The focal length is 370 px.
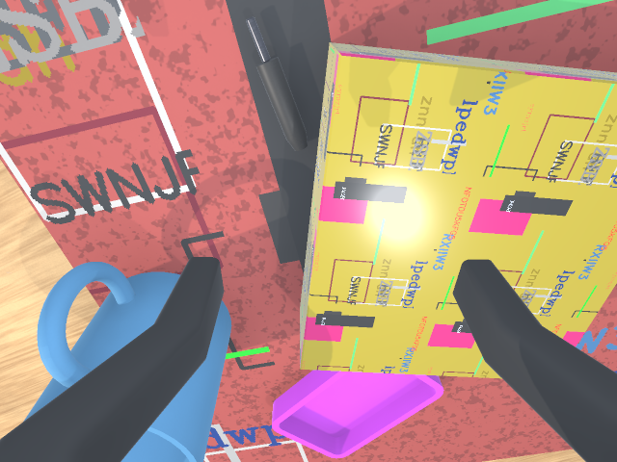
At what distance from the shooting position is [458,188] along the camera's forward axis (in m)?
0.152

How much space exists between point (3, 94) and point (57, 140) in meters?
0.028

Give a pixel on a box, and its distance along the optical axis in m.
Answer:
[452, 200], 0.154 m

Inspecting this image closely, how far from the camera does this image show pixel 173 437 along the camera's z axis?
0.158 metres

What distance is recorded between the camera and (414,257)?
16.8 centimetres

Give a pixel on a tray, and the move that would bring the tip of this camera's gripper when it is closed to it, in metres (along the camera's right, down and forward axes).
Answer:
(349,407), offset (0.024, 0.127, 0.196)

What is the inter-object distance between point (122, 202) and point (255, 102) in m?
0.093

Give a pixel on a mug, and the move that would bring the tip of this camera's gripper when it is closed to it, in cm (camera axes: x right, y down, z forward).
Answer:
(116, 333), offset (-10.4, 3.8, 8.5)

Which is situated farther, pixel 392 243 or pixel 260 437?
pixel 260 437

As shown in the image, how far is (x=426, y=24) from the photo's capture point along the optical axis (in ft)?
0.540

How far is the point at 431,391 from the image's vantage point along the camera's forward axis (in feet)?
0.892

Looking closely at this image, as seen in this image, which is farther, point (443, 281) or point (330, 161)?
point (443, 281)

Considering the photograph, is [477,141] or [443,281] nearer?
[477,141]

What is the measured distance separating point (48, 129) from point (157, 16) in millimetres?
79

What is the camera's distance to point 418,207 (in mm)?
156

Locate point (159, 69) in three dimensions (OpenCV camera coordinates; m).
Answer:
(-0.068, -0.074, 0.171)

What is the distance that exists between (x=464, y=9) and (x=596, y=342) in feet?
0.816

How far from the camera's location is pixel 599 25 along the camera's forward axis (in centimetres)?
16.6

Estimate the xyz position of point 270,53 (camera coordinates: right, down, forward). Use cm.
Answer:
(-1.7, -8.0, 16.9)

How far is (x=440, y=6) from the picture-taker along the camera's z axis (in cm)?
16.1
